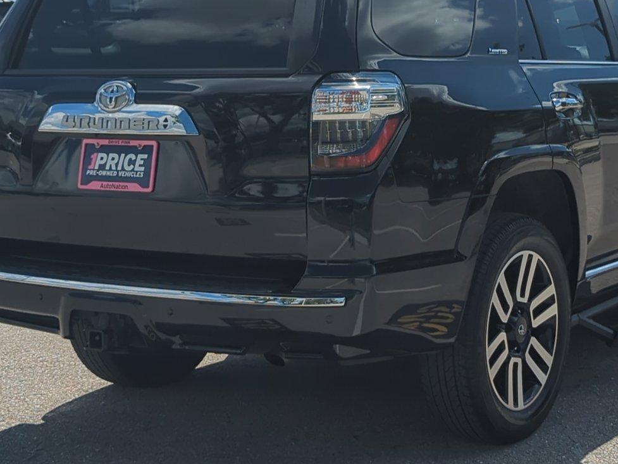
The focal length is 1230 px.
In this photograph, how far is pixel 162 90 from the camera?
3963 mm

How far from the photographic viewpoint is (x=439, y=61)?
4074mm

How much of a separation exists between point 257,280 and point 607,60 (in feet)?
6.99

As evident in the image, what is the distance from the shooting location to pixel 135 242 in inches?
159

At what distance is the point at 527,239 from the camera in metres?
4.35

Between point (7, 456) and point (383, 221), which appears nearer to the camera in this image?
point (383, 221)

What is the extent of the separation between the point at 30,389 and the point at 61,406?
0.27 meters

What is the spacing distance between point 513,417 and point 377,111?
1315 mm

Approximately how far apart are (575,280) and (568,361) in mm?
869

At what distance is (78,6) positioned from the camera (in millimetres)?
4428

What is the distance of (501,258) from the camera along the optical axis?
4.20m

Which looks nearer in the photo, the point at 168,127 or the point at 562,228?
the point at 168,127

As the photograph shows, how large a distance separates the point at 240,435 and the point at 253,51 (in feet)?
4.91

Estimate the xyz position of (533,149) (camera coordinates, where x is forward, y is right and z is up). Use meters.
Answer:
(4.35, 0.80, 0.29)

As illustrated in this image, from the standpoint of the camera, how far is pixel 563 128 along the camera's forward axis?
4605mm

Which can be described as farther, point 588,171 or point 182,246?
point 588,171

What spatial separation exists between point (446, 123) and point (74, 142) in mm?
1248

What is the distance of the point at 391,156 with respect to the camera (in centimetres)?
378

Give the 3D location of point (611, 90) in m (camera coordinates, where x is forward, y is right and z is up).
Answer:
(5.03, 1.25, 0.58)

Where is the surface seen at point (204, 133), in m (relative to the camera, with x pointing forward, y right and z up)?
(3.88, -0.33, 0.31)

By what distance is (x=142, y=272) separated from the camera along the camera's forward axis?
4.05m
